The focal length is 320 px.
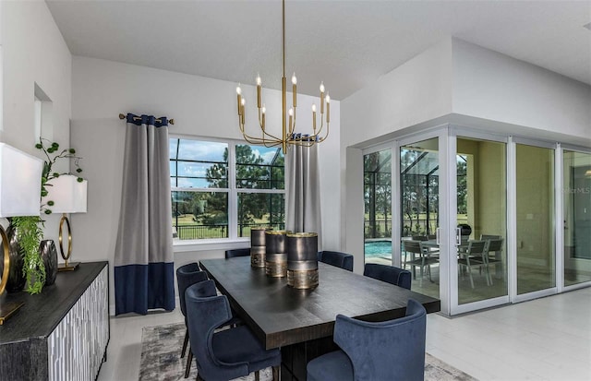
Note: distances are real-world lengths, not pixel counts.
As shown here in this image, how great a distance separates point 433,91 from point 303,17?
1.57m

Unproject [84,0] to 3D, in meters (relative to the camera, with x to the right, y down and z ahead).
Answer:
(-1.80, -1.63, 2.73)

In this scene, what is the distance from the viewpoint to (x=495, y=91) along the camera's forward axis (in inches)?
138

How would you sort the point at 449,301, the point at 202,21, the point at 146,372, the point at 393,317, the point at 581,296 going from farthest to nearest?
the point at 581,296, the point at 449,301, the point at 202,21, the point at 146,372, the point at 393,317

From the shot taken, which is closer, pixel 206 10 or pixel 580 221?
pixel 206 10

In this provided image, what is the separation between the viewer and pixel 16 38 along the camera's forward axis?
2.15 metres

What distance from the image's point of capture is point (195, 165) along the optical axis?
4.58 meters

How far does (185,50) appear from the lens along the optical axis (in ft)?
11.8

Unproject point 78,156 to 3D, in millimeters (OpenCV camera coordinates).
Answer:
(-2550, -402, 3766)

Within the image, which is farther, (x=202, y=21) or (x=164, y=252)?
(x=164, y=252)

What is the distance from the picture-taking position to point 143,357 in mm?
2770

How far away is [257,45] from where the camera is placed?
3.45 meters

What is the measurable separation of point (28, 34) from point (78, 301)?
6.69 ft

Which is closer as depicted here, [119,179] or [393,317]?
[393,317]

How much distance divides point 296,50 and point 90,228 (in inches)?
125

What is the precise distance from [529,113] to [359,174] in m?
2.30

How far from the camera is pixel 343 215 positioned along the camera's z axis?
16.6ft

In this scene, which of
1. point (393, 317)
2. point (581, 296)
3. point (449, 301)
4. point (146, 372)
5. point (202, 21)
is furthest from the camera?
point (581, 296)

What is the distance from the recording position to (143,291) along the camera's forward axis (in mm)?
3840

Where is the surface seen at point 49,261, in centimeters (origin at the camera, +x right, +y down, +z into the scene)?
(-152, 44, 197)

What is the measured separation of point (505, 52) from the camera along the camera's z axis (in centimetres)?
355

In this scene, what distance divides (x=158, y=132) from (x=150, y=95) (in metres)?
0.51

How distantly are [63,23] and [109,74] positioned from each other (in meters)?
0.89
